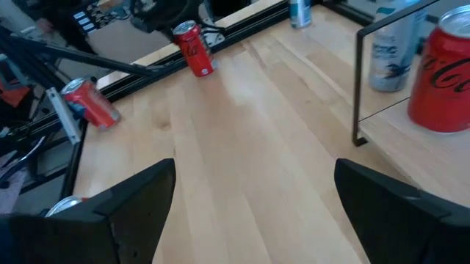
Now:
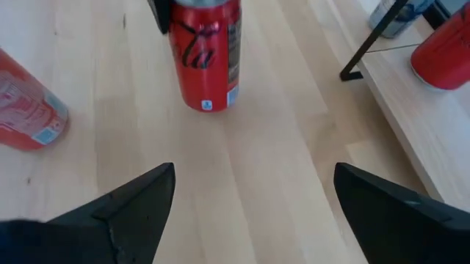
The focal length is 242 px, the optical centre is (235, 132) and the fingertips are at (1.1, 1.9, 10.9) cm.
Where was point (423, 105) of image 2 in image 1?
[434, 150]
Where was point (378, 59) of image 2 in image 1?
[374, 121]
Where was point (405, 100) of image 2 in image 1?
[411, 150]
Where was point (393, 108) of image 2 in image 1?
[396, 158]
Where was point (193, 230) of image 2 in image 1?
out of view
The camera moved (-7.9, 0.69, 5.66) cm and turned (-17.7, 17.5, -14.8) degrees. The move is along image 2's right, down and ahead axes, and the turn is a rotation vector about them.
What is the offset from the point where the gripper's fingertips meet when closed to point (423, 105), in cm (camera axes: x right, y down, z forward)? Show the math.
In image 1: (434, 150)
Lens distortion: small
Without the rotation = (434, 150) rotated by (17.7, -17.5, 14.8) degrees = (332, 112)
Disparity in x = 332 - 423 = -91 px
Pixels from centre = 332 - 235 = 97 px
Depth = (focal length * move right - pixels from centre * move ahead) / disparity = (242 * (-7.9) - 97 * 5.66) / (-91) = (-1911.8 - 549.02) / (-91) = -2460.82 / (-91) = 27.0 cm
Right of the camera ~ 21.3 cm
Down from the camera ~ -3.1 cm
From the fingertips = (right, down, depth) - fingertips = (21.3, -3.1, 27.0) - (1.1, 1.9, 10.9) = (20.2, -5.0, 16.1) cm
Between the fingers? no
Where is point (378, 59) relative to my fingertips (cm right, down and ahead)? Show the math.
In image 1: (374, 121)
Lens distortion: small
Without the rotation = (374, 121) rotated by (17.7, -17.5, 14.8) degrees = (299, 74)
Disparity in x = 299 - 378 = -79 px
Pixels from centre = 299 - 235 = 64 px
Depth = (focal length * move right - pixels from centre * move ahead) / disparity = (242 * (-7.9) - 64 * 5.66) / (-79) = (-1911.8 - 362.24) / (-79) = -2274.04 / (-79) = 28.8 cm
Right of the camera ~ 17.3 cm
Down from the camera ~ -8.7 cm
From the fingertips = (right, down, depth) - fingertips = (17.3, -8.7, 28.8) - (1.1, 1.9, 10.9) = (16.2, -10.6, 17.9) cm
Between the fingers? no
